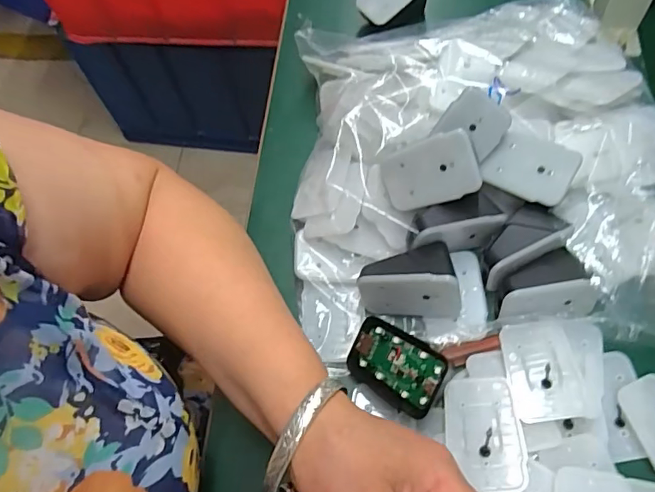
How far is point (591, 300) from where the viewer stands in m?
0.33

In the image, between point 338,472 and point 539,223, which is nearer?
point 338,472

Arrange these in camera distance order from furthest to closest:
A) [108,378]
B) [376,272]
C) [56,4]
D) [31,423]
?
[56,4], [376,272], [108,378], [31,423]

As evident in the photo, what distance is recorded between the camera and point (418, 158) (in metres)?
0.35

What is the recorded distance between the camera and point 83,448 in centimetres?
21.7

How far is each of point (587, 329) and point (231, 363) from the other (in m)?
0.24

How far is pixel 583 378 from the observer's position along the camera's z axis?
1.015 feet

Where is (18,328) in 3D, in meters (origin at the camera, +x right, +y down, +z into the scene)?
(-0.117, 0.032, 0.206)

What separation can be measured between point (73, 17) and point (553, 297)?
1.07 meters

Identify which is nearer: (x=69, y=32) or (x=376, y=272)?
(x=376, y=272)

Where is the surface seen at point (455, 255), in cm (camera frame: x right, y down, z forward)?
(9.9, 0.8, 37.2)

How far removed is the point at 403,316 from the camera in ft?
1.19

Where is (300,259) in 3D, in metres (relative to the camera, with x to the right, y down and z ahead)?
(-0.017, 0.011, 0.375)

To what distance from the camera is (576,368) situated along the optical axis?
1.030 feet

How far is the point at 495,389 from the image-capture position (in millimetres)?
312

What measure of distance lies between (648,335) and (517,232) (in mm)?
113

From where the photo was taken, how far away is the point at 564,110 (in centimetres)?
40.4

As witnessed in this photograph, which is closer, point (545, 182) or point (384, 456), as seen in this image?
point (384, 456)

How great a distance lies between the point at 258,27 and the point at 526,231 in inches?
33.12

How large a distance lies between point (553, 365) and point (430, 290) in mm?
94

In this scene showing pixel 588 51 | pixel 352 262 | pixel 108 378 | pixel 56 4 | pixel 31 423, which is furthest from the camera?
pixel 56 4

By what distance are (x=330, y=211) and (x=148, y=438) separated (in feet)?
0.64

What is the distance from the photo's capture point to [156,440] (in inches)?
9.73
